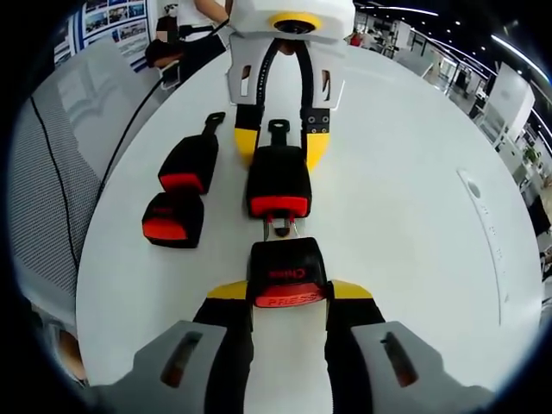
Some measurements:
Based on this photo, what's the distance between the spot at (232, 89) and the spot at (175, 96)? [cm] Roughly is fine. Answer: The actual distance between the spot at (232, 89) and the spot at (175, 96) is close to 33 centimetres.
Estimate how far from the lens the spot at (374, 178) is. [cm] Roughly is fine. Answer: The camera depth at the spot at (374, 178) is 19 centimetres.
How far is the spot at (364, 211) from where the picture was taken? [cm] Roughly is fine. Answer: By my estimate, the spot at (364, 211) is 17 centimetres from the camera.
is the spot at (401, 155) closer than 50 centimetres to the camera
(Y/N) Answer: Y.
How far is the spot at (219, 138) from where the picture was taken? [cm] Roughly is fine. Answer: The depth of the spot at (219, 138) is 22 centimetres.
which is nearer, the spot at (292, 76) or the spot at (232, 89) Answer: Out of the spot at (292, 76) and the spot at (232, 89), closest to the camera is the spot at (232, 89).
